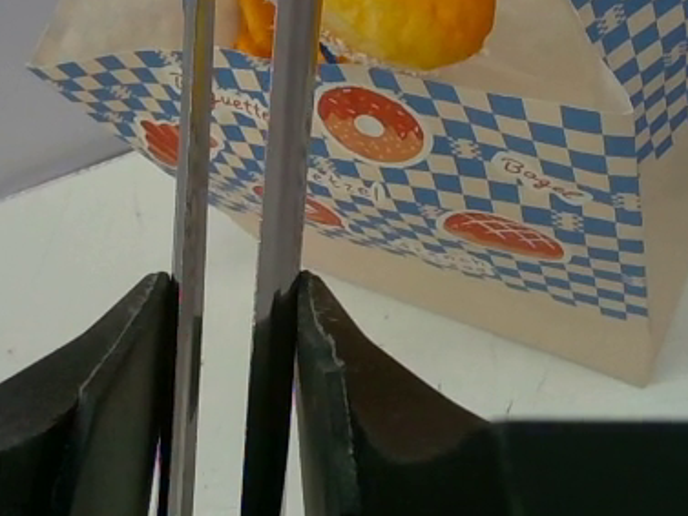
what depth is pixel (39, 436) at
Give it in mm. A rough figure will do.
roughly 61 millimetres

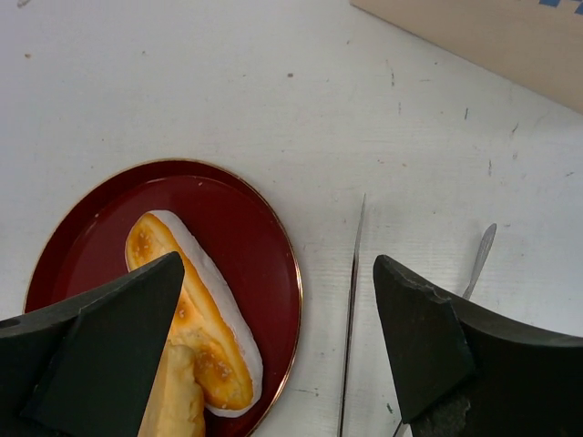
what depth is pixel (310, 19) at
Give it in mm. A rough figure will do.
roughly 414 millimetres

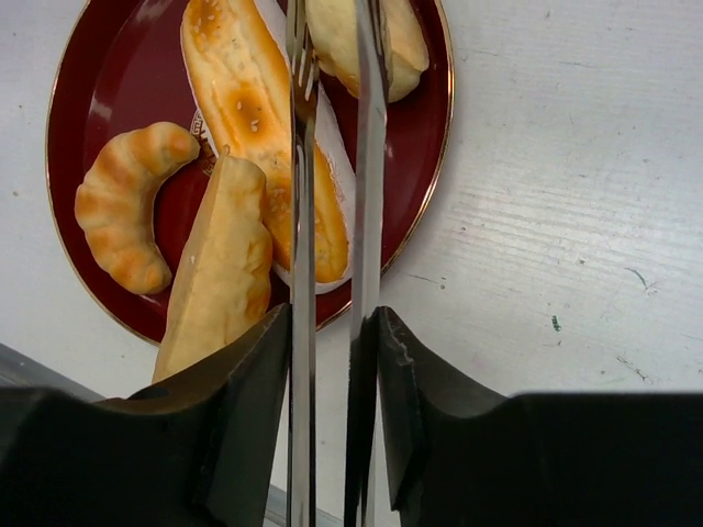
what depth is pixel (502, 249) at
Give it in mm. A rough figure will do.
roughly 236 millimetres

